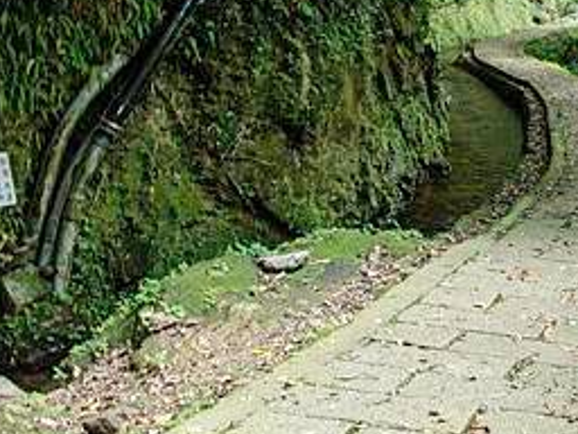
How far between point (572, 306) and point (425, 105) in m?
8.02

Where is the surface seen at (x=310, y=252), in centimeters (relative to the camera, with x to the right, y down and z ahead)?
(15, 24, 692)

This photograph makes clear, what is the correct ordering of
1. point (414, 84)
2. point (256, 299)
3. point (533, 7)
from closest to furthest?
point (256, 299)
point (414, 84)
point (533, 7)

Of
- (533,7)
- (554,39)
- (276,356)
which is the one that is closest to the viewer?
(276,356)

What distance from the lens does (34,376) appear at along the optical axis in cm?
688

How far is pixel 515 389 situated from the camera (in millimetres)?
4456

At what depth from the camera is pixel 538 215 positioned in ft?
27.9

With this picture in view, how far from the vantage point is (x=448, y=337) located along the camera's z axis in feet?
17.0

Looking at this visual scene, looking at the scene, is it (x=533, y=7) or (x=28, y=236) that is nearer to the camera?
(x=28, y=236)

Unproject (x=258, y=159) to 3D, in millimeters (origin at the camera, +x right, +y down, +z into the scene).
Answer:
(-269, -525, 9156)

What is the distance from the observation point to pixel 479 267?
261 inches

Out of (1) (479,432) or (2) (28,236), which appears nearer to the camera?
(1) (479,432)

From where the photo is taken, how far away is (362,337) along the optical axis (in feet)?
16.9

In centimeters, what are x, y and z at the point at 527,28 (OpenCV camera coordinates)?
(806, -639, 3296)

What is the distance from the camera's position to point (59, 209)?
24.4 feet

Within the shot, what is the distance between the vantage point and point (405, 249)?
23.6 ft

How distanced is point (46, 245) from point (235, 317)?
2105 mm

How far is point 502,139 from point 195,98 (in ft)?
25.9

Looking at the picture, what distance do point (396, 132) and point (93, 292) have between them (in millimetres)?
5288

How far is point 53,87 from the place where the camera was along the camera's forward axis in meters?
7.35

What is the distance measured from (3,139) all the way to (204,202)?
2.00m

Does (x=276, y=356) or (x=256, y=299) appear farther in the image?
(x=256, y=299)

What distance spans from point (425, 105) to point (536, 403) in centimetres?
956
